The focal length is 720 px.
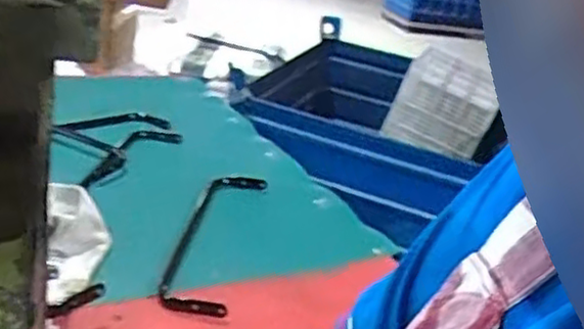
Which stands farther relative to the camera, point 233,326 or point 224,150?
point 224,150

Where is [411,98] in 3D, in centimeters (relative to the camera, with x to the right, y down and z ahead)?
(44.2, -24.4, 267.2)

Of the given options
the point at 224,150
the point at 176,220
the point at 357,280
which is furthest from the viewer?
the point at 224,150

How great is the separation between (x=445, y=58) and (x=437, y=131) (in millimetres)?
348

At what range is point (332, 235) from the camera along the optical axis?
1068mm

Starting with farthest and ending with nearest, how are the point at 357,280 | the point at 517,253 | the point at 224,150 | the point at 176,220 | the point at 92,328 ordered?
the point at 224,150
the point at 176,220
the point at 357,280
the point at 92,328
the point at 517,253

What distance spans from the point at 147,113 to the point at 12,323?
1.293m

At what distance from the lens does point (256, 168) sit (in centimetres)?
126.2

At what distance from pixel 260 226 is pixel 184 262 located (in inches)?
6.42

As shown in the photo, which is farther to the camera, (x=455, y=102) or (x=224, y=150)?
(x=455, y=102)

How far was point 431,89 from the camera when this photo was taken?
271.1 centimetres

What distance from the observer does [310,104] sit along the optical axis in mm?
2795

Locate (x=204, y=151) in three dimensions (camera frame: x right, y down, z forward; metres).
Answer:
(-0.158, -0.023, 1.301)

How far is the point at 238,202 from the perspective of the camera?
3.705ft

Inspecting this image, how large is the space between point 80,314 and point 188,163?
47.3 centimetres

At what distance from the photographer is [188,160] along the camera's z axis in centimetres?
125.2

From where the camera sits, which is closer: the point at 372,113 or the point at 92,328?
the point at 92,328

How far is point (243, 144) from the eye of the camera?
4.432 feet

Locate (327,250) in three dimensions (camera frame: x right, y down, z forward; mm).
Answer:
(51, 122, 1026)

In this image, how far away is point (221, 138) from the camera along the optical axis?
1372 mm

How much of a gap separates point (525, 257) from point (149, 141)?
42.20 inches

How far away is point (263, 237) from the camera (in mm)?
1032

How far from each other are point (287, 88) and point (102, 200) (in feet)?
5.293
